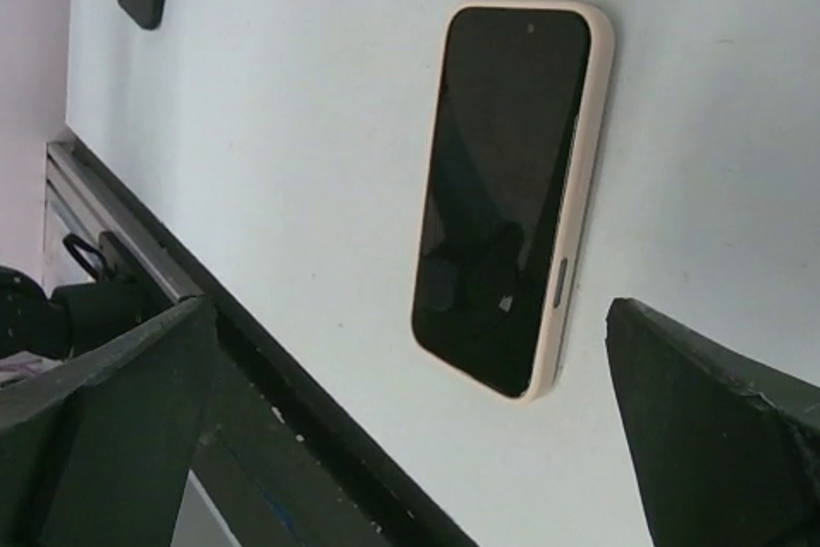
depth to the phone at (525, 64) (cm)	24.2
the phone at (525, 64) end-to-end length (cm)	14.5
